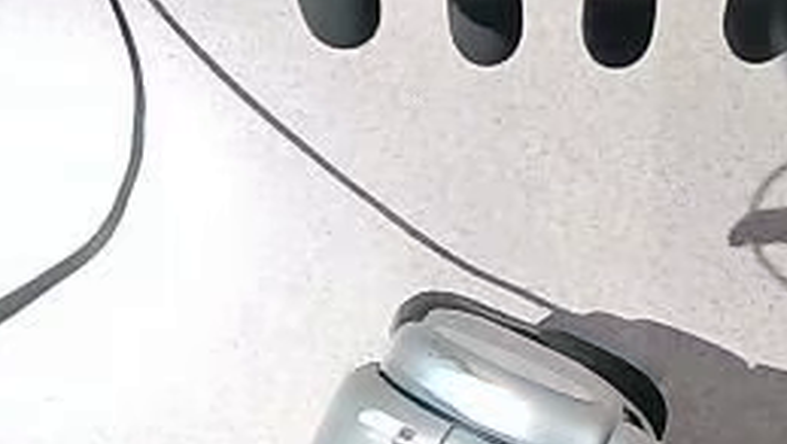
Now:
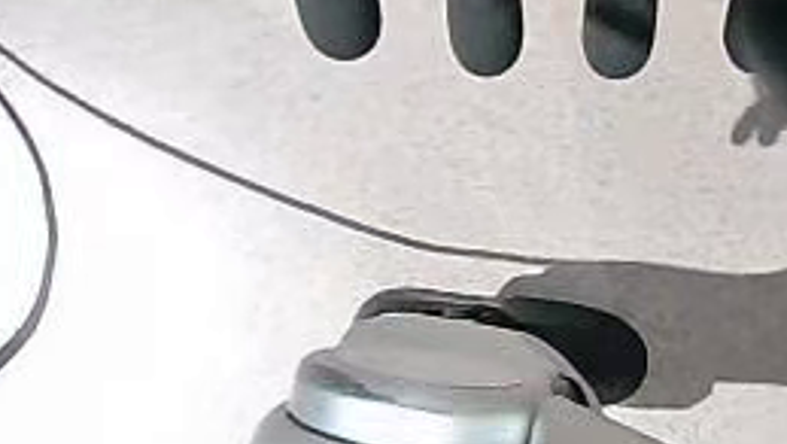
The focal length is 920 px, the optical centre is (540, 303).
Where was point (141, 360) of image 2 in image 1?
[186, 300]
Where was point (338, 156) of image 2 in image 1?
[423, 156]
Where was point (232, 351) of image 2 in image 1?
[274, 313]
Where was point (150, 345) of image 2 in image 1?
[198, 288]
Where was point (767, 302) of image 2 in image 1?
out of view
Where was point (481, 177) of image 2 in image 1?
[552, 210]
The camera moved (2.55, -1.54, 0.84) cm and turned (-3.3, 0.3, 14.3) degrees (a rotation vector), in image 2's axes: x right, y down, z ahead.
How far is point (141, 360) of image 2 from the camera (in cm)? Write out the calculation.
Match in image 1: (186, 300)
Lens distortion: small
Without the rotation = (186, 300) rotated by (3.3, -0.3, -14.3) degrees = (185, 336)
Disparity in x = 185 − 141 = 44 px
Pixels from centre = 185 − 540 = -355 px
Depth = (focal length × move right − pixels from centre × move ahead) ÷ disparity = (920 × 2.55 − (-355) × 0.84) ÷ 44 = (2346 − (-298.2)) ÷ 44 = 2644.2 ÷ 44 = 60.1 cm
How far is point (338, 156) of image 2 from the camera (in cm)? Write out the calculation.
Match in image 1: (423, 156)
Lens distortion: small
Without the rotation = (423, 156) rotated by (3.3, -0.3, -14.3) degrees = (377, 136)
Disparity in x = 377 − 338 = 39 px
Pixels from centre = 377 − 540 = -163 px
Depth = (focal length × move right − pixels from centre × move ahead) ÷ disparity = (920 × 2.55 − (-163) × 0.84) ÷ 39 = (2346 − (-136.92)) ÷ 39 = 2482.92 ÷ 39 = 63.7 cm
